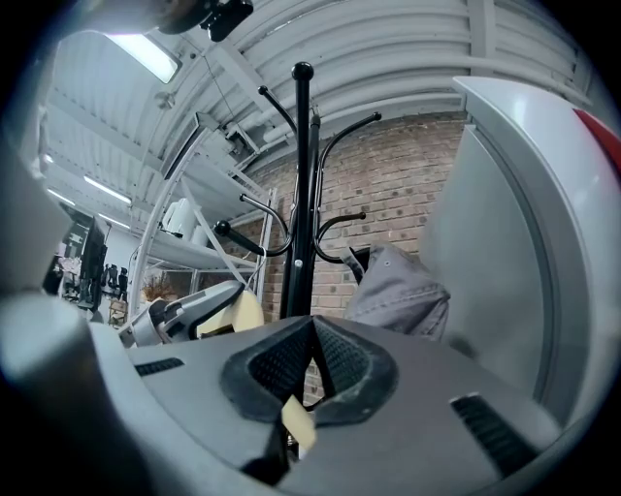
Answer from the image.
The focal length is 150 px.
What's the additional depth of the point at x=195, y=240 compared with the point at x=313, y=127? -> 48.1 cm
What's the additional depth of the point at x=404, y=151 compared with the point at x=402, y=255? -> 57.5 cm
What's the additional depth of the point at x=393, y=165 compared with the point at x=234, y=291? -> 57.6 cm
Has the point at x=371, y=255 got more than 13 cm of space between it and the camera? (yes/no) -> Yes
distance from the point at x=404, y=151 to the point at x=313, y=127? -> 74.4 cm
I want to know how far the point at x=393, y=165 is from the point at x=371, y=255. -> 83.6 cm
